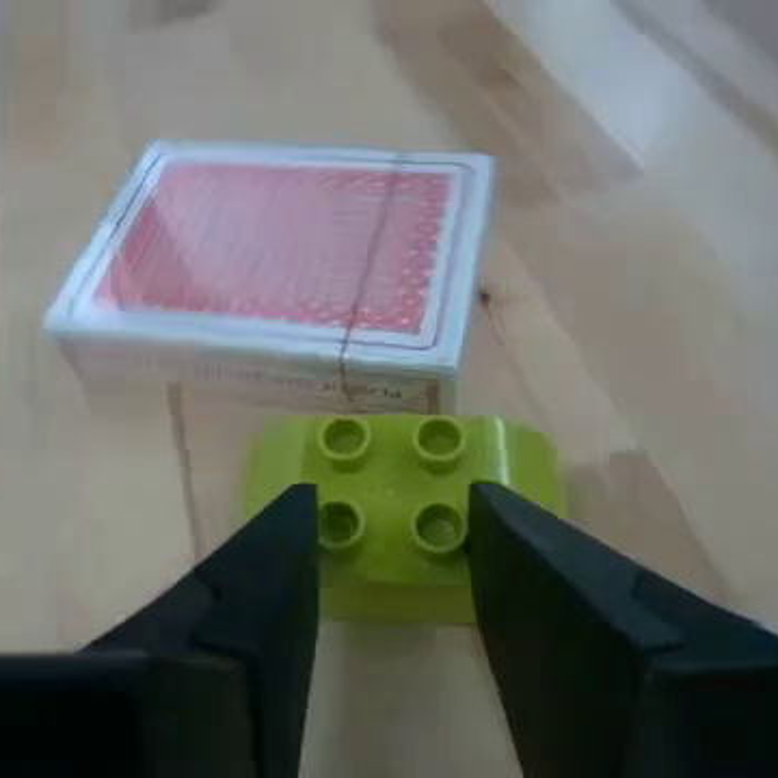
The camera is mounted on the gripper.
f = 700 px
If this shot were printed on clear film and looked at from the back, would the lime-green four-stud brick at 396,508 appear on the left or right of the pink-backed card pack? Left
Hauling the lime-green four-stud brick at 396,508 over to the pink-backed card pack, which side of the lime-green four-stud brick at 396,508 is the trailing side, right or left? Right
